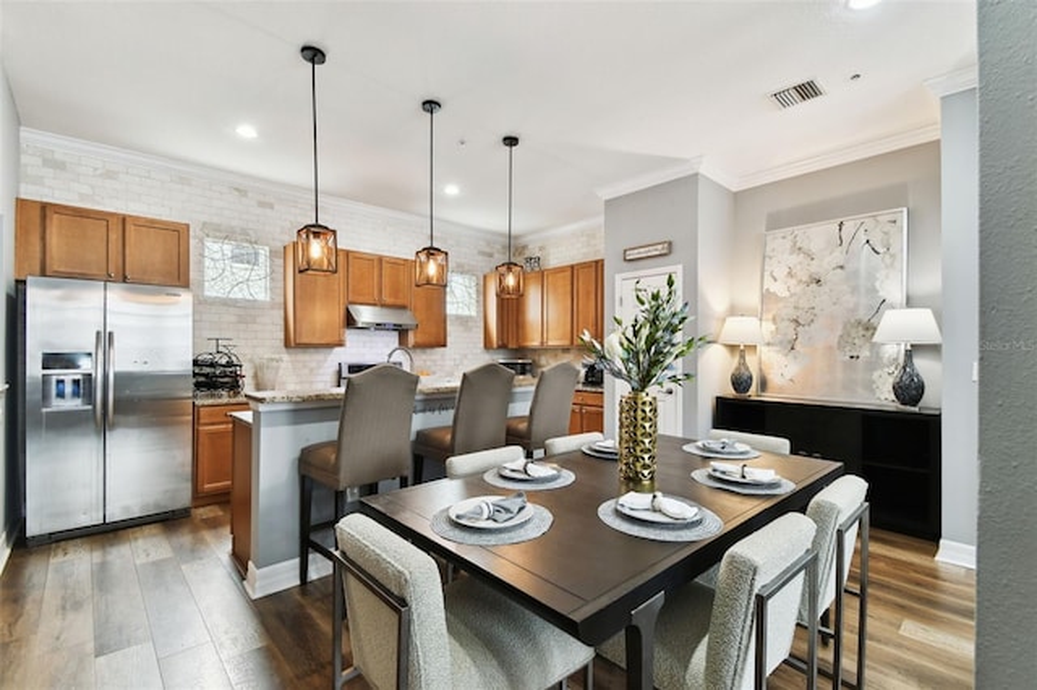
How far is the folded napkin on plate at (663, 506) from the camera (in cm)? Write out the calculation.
Edges: (616, 503), (699, 509)
True size ~ 24.9 cm
Size in pixels = sqrt((699 - 616)**2 + (509 - 503)**2) = 83 px
Focal length ~ 480 px
Distance from the camera = focal length * true size / size in pixels = 480 * 24.9 / 83 = 144.0 cm
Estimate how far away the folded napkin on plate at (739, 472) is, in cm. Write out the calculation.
Edges: (708, 470), (778, 476)
True size ~ 25.8 cm
Size in pixels = sqrt((778 - 708)**2 + (476 - 470)**2) = 70 px
Distance from the camera = focal length * true size / size in pixels = 480 * 25.8 / 70 = 176.9 cm
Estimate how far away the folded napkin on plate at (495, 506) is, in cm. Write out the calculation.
Edges: (454, 514), (525, 506)
True size ~ 21.1 cm
Size in pixels = sqrt((525 - 454)**2 + (514 - 506)**2) = 71 px
Distance from the camera = focal length * true size / size in pixels = 480 * 21.1 / 71 = 142.6 cm
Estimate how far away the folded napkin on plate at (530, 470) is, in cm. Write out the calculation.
Edges: (502, 468), (559, 470)
True size ~ 22.6 cm
Size in pixels = sqrt((559 - 502)**2 + (470 - 468)**2) = 57 px
Distance from the camera = focal length * true size / size in pixels = 480 * 22.6 / 57 = 190.3 cm
